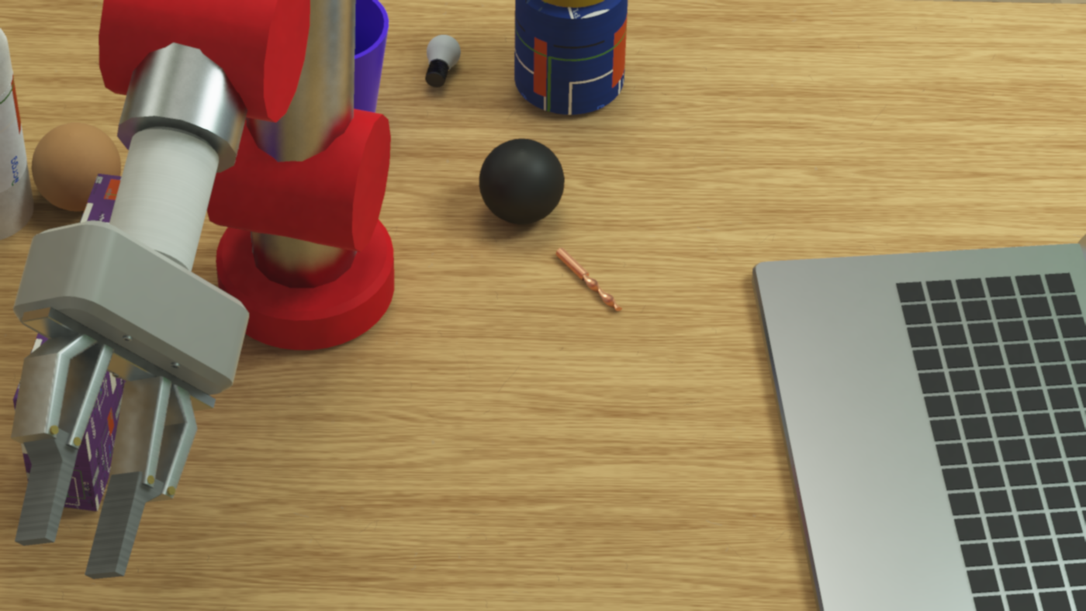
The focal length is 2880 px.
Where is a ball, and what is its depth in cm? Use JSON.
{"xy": [521, 181], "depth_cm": 181.5}
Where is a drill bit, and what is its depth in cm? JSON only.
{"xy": [586, 277], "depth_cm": 181.6}
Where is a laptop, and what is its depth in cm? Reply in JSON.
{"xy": [935, 424], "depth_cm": 172.6}
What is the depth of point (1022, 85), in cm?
195.2
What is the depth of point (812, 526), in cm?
167.3
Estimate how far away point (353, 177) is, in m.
1.688
